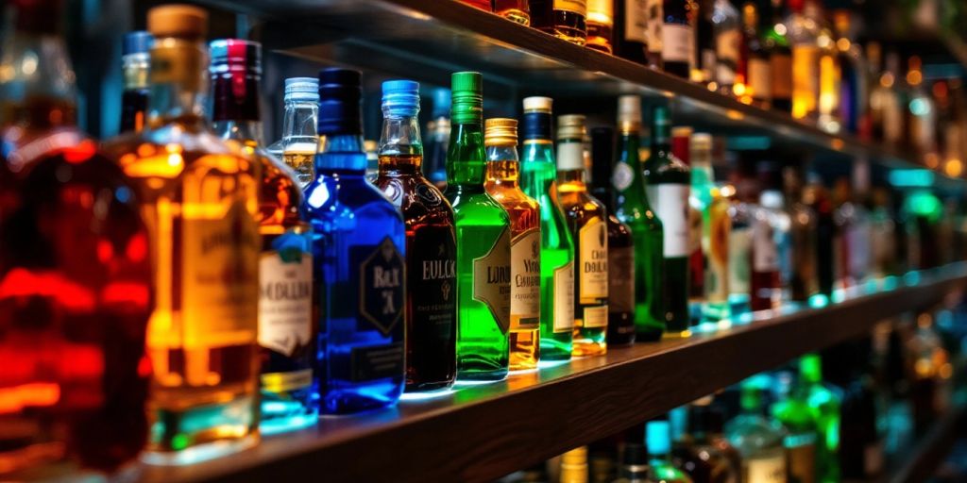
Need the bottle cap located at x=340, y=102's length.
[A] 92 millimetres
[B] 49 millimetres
B
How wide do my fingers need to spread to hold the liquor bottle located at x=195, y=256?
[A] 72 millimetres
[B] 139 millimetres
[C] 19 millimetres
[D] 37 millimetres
A
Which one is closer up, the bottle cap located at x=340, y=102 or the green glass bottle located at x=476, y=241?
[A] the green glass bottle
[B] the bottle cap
B
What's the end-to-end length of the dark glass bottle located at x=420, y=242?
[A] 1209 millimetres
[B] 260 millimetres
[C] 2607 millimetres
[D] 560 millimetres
B
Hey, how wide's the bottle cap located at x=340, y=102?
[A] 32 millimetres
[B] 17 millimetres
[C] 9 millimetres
A
